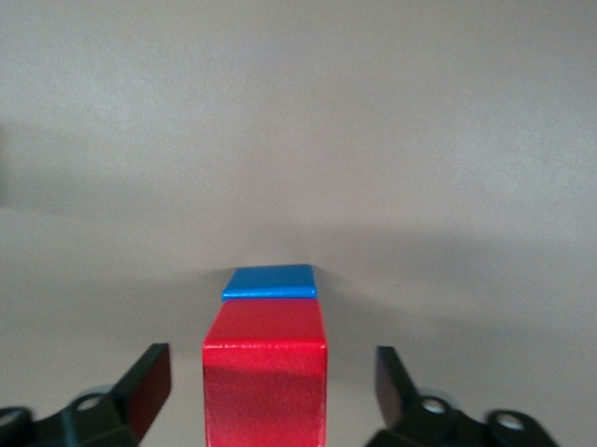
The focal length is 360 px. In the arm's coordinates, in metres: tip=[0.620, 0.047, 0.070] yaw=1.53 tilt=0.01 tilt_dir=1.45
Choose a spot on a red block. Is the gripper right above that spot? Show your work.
Red block: pixel (264, 345)
Spot straight below the gripper: (277, 356)
Gap right in the image ≈ -0.003 m
Gap up in the image ≈ 0.020 m
Image right, in the arm's axes = (cos(yaw), sin(yaw)) = (cos(1.53), sin(1.53)) = (0.041, 0.999)
Image up, in the arm's axes = (-sin(yaw), cos(yaw)) = (-0.999, 0.041)
Move = gap right × image right + gap up × image up = -0.003 × (0.041, 0.999) + 0.020 × (-0.999, 0.041) = (-0.020, -0.002) m
New position = tip + move = (0.620, 0.047) + (-0.020, -0.002) = (0.600, 0.045) m
Length of the move = √((-0.020)² + (-0.002)²) = 0.02010 m
Lined up (within 0.02 m)? 0.02010 ≥ 0.02, so no
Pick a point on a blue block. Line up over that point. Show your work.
Blue block: pixel (272, 281)
Spot straight below the gripper: (277, 356)
Gap right in the image ≈ -0.003 m
Gap up in the image ≈ 0.026 m
Image right, in the arm's axes = (cos(yaw), sin(yaw)) = (cos(1.53), sin(1.53)) = (0.041, 0.999)
Image up, in the arm's axes = (-sin(yaw), cos(yaw)) = (-0.999, 0.041)
Move = gap right × image right + gap up × image up = -0.003 × (0.041, 0.999) + 0.026 × (-0.999, 0.041) = (-0.026, -0.002) m
New position = tip + move = (0.620, 0.047) + (-0.026, -0.002) = (0.594, 0.045) m
Length of the move = √((-0.026)² + (-0.002)²) = 0.026 m
Lined up before moving (within 0.02 m)? 0.026 ≥ 0.02, so no
